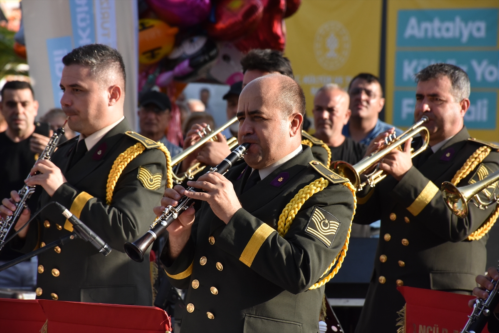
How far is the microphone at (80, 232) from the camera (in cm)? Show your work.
Edge pixels: (55, 203), (110, 251)
Physical size parallel to the image plane ≈ 37.4 cm
Apparent size = √((110 - 55)² + (251 - 203)²) = 73 px
Focal length ≈ 1140 px
Depth = focal length × physical size / apparent size = 1140 × 37.4 / 73 = 584.1 cm
